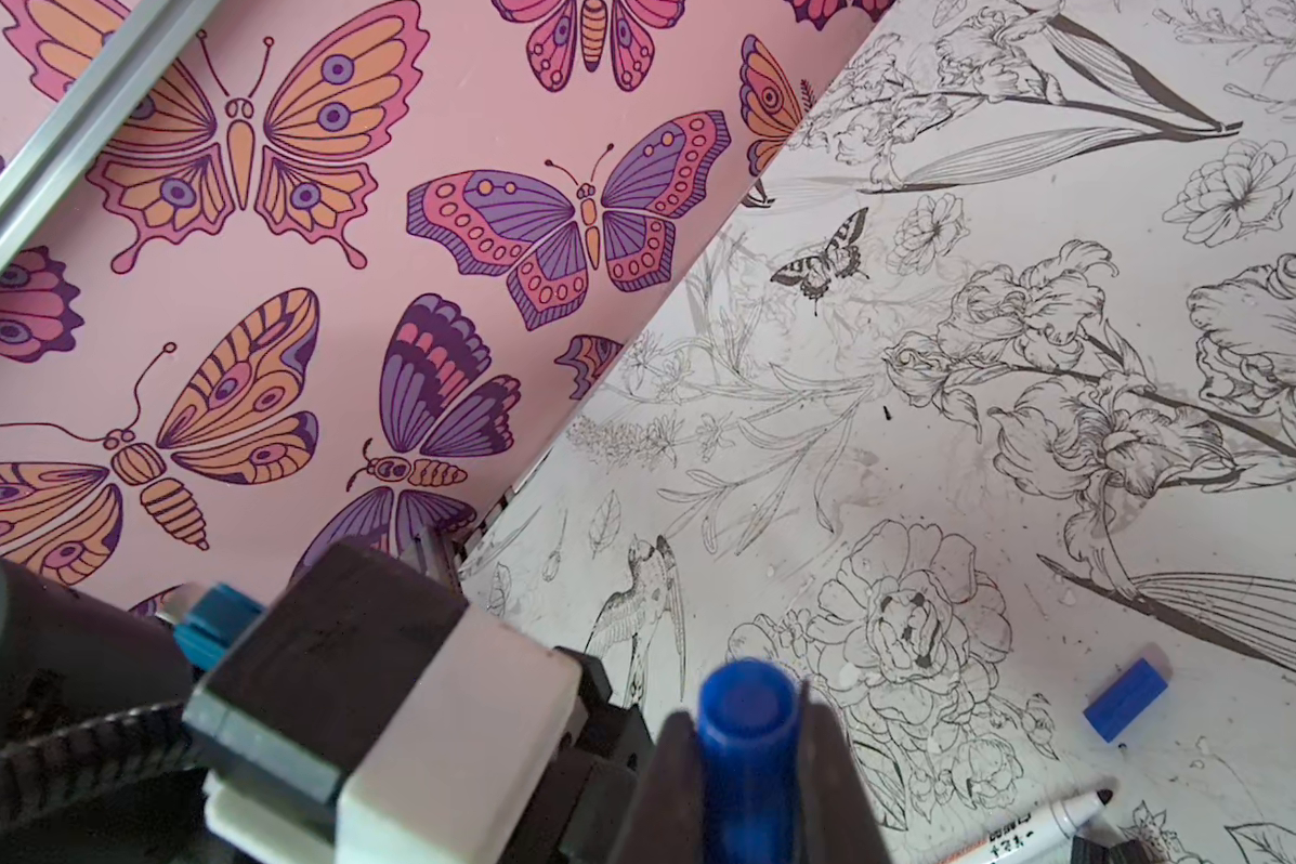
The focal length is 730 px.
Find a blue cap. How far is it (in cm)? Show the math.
Pixel: (1141, 683)
Endpoints: (1095, 731), (1156, 670)
Apparent span = √((1156 − 1095)² + (731 − 670)²) = 86 px
Actual span ≈ 3.4 cm
Depth = focal length × actual span / apparent span = 730 × 3.4 / 86 = 28.9 cm
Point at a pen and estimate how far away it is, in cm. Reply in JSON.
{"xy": [1039, 832], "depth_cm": 29.8}
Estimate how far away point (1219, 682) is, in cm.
29.6
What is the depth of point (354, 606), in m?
0.111
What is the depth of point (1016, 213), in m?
0.470
